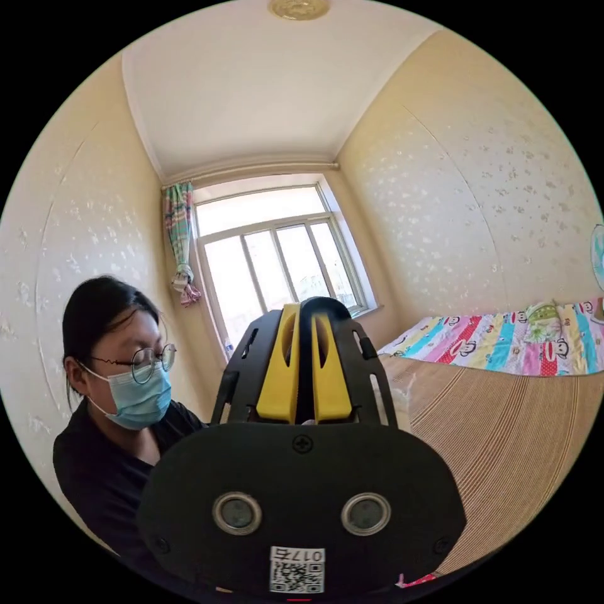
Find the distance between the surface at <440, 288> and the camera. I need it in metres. 1.324 metres
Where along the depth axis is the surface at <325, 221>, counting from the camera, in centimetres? 206.9 centimetres
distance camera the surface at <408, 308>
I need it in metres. 1.749 metres
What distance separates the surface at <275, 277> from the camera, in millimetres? 1789 millimetres
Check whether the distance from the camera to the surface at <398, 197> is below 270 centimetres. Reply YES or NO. YES
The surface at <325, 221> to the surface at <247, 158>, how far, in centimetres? 120.8 centimetres
